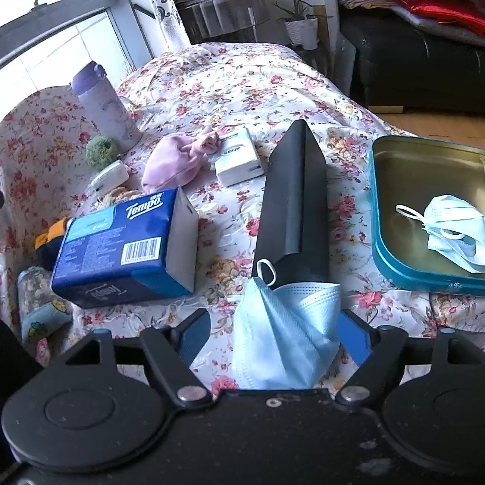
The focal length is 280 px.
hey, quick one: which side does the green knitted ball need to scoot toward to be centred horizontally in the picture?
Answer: Right
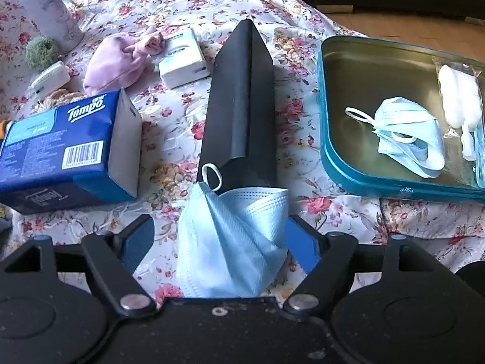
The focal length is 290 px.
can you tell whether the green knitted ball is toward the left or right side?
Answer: Left
